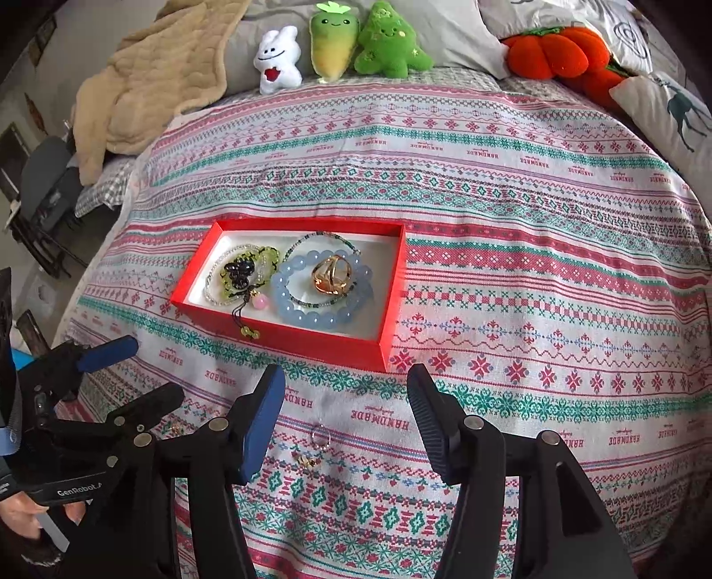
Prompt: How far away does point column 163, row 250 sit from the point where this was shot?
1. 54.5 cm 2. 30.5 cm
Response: 2

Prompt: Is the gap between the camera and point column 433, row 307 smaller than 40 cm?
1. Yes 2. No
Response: 1

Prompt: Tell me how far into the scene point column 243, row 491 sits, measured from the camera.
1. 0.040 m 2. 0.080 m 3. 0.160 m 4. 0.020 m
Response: 3

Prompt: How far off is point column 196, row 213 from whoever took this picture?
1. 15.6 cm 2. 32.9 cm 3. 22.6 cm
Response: 2

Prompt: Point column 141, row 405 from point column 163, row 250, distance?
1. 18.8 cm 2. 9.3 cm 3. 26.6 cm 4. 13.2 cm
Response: 3

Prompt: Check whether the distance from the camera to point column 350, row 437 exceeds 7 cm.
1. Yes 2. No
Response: 1

